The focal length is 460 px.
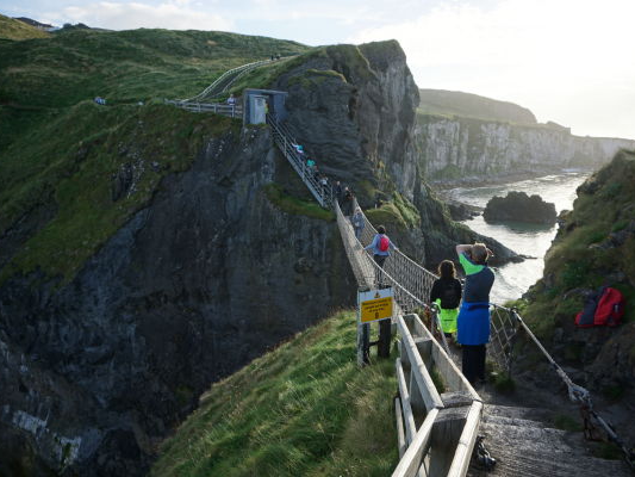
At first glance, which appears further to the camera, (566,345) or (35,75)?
(35,75)

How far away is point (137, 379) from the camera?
23.1 meters

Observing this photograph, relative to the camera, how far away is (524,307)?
31.1ft

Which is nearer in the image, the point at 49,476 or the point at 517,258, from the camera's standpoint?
the point at 49,476

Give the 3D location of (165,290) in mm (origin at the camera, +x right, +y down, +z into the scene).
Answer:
(-7776, 2642, 23531)

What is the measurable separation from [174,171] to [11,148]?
24.1 metres

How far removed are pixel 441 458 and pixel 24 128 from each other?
165ft

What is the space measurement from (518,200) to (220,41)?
174 feet

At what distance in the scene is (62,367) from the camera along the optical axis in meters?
22.9

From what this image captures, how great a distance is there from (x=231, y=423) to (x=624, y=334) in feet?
22.9

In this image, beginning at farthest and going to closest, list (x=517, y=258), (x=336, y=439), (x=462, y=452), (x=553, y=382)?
(x=517, y=258) > (x=553, y=382) > (x=336, y=439) > (x=462, y=452)

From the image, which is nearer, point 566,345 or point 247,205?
point 566,345

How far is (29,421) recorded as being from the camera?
23.2 m

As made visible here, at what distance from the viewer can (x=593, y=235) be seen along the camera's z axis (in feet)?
29.8

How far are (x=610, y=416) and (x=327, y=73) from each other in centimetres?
2424

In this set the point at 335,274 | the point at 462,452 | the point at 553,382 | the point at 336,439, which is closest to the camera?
the point at 462,452

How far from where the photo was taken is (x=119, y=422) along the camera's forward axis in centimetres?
2276

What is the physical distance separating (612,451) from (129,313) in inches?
888

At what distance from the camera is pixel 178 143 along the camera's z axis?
82.8 feet

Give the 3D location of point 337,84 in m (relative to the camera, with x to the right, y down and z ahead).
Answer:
(1.16, -8.84, 26.30)

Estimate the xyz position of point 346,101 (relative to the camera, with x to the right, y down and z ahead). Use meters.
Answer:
(1.64, -7.81, 26.26)

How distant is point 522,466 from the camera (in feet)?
12.9

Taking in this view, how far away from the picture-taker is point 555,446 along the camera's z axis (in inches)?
181
